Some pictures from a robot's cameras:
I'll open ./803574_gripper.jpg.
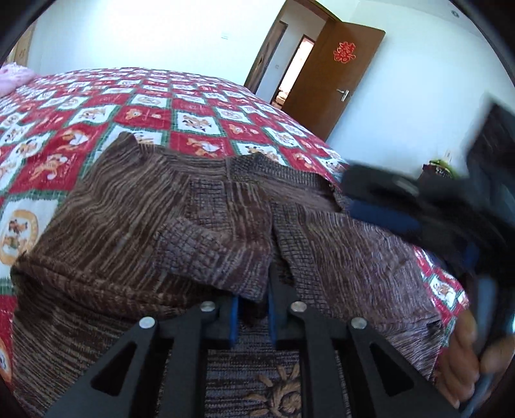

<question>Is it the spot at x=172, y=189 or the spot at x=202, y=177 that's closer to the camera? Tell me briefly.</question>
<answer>The spot at x=172, y=189 is nearer the lens.</answer>
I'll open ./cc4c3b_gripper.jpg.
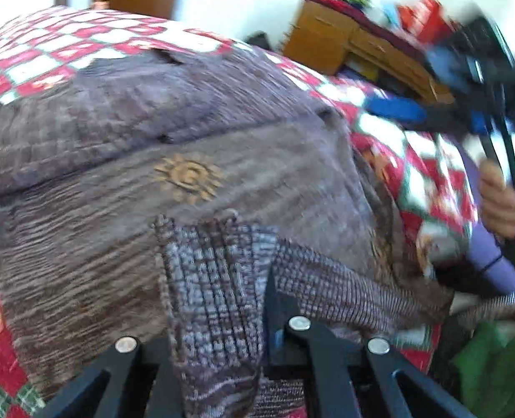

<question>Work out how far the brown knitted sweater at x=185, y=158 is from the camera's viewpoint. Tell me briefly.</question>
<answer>The camera is 20.7 cm from the brown knitted sweater at x=185, y=158.</answer>
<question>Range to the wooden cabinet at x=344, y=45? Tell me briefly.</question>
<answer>It's about 104.9 cm away.</answer>
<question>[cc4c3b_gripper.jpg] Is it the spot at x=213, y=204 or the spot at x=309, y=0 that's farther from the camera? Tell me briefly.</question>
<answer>The spot at x=309, y=0 lies farther out.</answer>
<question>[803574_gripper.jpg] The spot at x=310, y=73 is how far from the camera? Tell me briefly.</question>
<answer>Estimated at 201.4 cm.</answer>
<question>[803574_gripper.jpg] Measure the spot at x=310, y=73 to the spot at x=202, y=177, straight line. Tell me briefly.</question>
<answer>276.6 cm</answer>
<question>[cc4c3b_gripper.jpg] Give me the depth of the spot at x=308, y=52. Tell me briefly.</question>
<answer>Roughly 114.9 cm.</answer>
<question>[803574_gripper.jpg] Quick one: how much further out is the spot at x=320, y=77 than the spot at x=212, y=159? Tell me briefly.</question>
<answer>Depth difference is 169.5 cm.</answer>
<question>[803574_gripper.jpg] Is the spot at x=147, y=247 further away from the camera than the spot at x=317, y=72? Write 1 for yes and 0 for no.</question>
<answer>0</answer>
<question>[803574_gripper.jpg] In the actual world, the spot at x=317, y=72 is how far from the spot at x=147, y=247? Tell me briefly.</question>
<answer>Roughly 277.8 cm in a straight line.</answer>
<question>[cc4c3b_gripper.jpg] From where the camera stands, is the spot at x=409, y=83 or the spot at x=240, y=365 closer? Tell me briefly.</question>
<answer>Pretty sure it's the spot at x=240, y=365.</answer>
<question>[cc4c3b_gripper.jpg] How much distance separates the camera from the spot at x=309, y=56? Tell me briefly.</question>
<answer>Estimated at 115.9 cm.</answer>
